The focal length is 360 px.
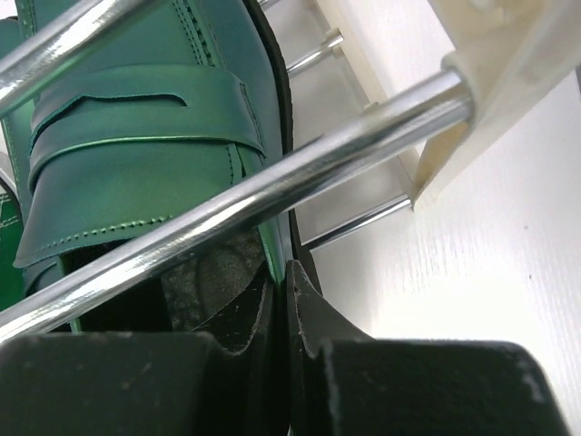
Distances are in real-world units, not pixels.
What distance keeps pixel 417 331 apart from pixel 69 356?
235 millimetres

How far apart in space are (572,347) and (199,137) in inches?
9.64

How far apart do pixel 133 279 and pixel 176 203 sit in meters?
0.02

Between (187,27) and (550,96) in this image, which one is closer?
(187,27)

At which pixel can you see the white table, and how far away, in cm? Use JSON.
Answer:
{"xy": [472, 273], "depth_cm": 22.8}

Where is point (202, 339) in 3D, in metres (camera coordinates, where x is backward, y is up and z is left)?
(-0.034, -0.011, 0.008)

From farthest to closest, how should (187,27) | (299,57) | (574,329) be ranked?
(299,57), (574,329), (187,27)

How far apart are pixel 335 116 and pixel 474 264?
13.7cm

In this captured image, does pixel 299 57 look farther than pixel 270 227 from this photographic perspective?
Yes

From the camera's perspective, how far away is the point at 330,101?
0.842 ft

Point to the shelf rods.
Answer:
(273,177)

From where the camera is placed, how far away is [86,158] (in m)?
0.11

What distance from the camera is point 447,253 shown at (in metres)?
0.23

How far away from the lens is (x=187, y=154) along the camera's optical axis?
0.11m

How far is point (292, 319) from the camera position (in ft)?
0.29

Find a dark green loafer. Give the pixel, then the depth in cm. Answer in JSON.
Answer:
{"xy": [137, 146], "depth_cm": 10.6}

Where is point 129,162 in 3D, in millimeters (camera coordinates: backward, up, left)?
(-104, 17, 47)

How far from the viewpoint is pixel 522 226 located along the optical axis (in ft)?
0.73

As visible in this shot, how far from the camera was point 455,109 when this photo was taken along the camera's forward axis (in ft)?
0.25

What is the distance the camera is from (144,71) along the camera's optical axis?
0.11 m
